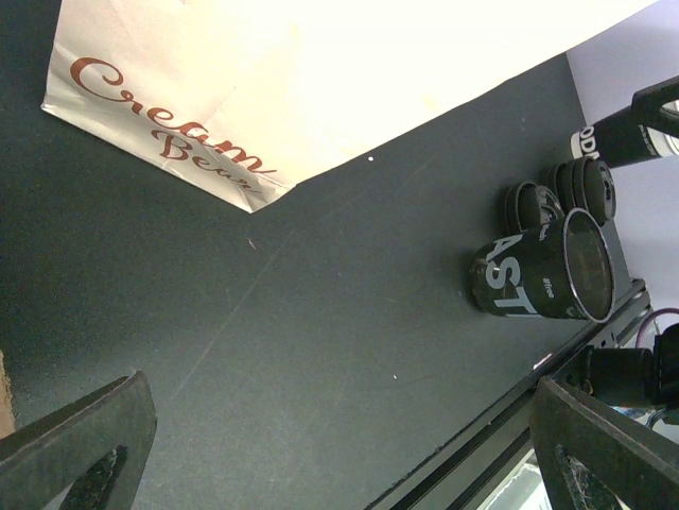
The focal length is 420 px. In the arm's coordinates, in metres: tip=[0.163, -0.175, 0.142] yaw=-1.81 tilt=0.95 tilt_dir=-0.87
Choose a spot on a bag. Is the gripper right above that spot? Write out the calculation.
Bag: at (246, 98)
Going straight down, the gripper lands at: (161, 383)
Error right in the picture ≈ -0.009 m (measured parallel to the ground, though from here the point appears right of the landing spot)
Error up in the picture ≈ 0.104 m
Picture right, in the arm's axes = (cos(yaw), sin(yaw)) = (cos(-1.81), sin(-1.81)) = (-0.237, -0.972)
Picture up, in the arm's axes = (-sin(yaw), cos(yaw)) = (0.972, -0.237)
Move = error right × picture right + error up × picture up = -0.009 × (-0.237, -0.972) + 0.104 × (0.972, -0.237) = (0.103, -0.016) m
Goal = tip + move = (0.163, -0.175) + (0.103, -0.016) = (0.266, -0.191) m
Distance to move = √(0.103² + (-0.016)²) = 0.104 m
Lined up (within 0.02 m)? 0.104 ≥ 0.02, so no
